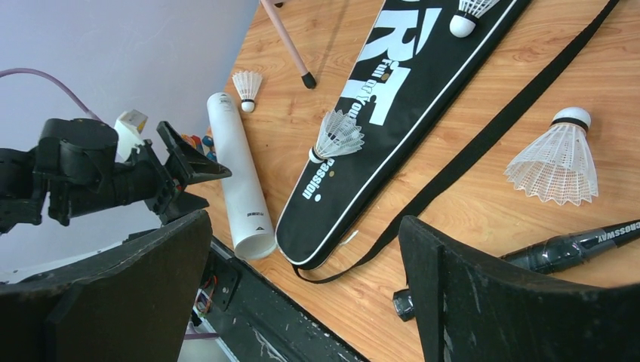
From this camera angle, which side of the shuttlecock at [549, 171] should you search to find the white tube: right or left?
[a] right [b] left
[b]
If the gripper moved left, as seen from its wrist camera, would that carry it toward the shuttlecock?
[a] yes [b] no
[b]
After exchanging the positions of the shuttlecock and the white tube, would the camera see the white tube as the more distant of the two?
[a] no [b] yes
[a]
